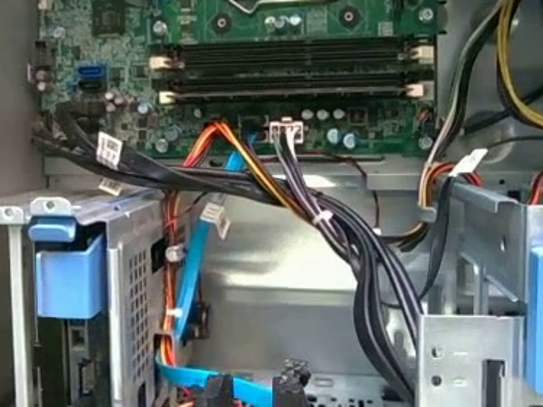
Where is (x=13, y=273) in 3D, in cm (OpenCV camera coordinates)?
(-10.3, 2.8, 22.1)

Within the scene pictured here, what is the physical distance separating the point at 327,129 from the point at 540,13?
5.34 inches

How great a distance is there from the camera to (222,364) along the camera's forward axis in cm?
38.1

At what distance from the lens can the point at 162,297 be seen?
300mm

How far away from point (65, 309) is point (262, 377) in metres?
0.186

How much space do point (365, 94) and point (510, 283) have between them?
148 millimetres

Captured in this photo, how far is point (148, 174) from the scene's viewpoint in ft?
0.932

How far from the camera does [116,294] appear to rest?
228 mm

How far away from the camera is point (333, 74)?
0.330 metres

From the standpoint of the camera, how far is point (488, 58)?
33.4 centimetres

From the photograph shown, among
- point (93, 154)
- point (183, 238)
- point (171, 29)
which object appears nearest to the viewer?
point (93, 154)

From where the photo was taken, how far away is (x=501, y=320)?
0.200m

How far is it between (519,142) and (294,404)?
0.258 meters

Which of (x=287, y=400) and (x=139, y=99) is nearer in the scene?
(x=287, y=400)

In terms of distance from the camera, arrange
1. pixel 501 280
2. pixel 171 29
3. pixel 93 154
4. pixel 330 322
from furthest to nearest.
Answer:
pixel 330 322 > pixel 171 29 > pixel 93 154 > pixel 501 280

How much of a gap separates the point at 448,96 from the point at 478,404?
0.188 meters

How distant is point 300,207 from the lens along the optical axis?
0.971ft

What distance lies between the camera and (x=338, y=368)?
1.235 ft

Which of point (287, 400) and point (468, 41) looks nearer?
point (287, 400)

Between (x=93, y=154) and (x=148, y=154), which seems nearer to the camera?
(x=93, y=154)

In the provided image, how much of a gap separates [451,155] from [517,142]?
0.128ft

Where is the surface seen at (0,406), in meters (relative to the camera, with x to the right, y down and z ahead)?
(-0.150, 0.113, 0.309)

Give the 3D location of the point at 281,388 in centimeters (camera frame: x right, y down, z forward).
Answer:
(0.2, 4.8, 15.3)
